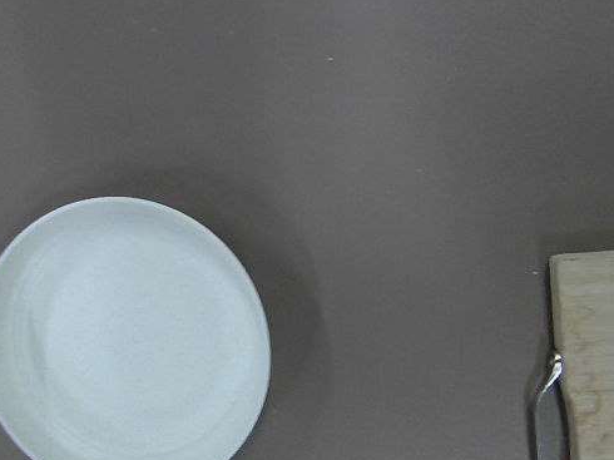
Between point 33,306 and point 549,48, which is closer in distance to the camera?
point 549,48

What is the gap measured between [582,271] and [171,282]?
26.3 cm

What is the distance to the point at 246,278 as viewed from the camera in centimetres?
36.0

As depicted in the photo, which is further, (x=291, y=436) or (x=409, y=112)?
(x=291, y=436)

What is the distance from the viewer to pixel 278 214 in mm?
387

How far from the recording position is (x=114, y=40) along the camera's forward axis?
38.4 centimetres

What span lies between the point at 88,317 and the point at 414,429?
0.23 metres

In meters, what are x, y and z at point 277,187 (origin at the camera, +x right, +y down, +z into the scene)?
(-0.020, -0.028, 0.385)

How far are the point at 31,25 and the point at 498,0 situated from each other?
309 millimetres

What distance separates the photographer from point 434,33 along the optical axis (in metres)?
0.37

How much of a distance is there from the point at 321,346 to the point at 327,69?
18.4 centimetres

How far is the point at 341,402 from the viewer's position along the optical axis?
1.297 feet

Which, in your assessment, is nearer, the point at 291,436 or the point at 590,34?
the point at 590,34

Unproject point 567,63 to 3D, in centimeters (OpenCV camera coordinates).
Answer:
(16.3, -10.5, 36.3)

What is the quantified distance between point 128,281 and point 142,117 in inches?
4.40

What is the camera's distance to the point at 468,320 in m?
0.38

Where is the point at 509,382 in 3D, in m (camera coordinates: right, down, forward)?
(0.132, 0.100, 0.384)

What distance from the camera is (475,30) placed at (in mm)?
366

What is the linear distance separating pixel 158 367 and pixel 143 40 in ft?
0.73

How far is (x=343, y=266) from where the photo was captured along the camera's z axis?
0.39 m

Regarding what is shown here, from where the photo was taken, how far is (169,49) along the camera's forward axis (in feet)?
1.25
